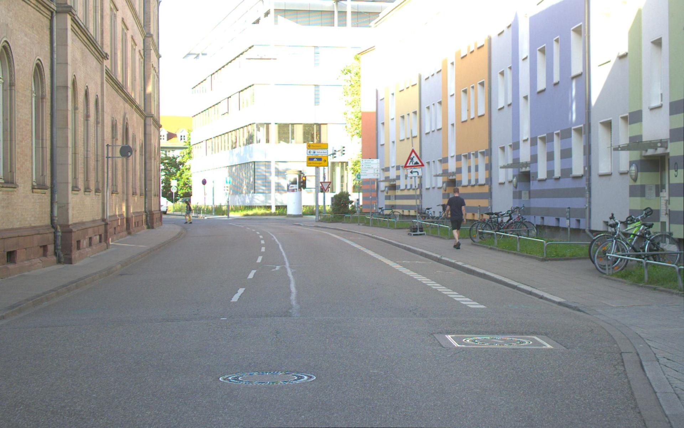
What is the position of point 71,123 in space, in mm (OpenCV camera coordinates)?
(-6261, -1998, 28519)

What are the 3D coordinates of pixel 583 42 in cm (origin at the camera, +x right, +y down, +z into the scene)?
(679, -462, 3400)

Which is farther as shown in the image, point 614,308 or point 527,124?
point 527,124

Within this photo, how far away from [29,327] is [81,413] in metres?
7.23

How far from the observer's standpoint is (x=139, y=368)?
1075 centimetres

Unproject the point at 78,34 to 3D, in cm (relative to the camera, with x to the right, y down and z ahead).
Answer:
(-611, -406, 2856)

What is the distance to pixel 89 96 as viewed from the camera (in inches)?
1236

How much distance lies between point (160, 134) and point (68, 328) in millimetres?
50279

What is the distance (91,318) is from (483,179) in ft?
119

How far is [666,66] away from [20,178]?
14043 millimetres

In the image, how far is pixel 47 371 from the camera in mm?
10460

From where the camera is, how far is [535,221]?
37846mm

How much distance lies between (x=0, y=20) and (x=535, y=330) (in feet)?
43.1

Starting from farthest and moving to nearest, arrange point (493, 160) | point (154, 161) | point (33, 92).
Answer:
point (154, 161), point (493, 160), point (33, 92)

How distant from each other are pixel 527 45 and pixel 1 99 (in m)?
23.3

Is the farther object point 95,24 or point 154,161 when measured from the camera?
point 154,161

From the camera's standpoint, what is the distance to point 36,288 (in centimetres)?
2059

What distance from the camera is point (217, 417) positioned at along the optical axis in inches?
321

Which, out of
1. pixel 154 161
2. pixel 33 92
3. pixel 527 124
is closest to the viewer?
pixel 33 92

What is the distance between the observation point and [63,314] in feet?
56.4

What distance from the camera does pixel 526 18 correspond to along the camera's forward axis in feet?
139

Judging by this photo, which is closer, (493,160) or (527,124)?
(527,124)

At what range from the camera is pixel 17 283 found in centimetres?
2175
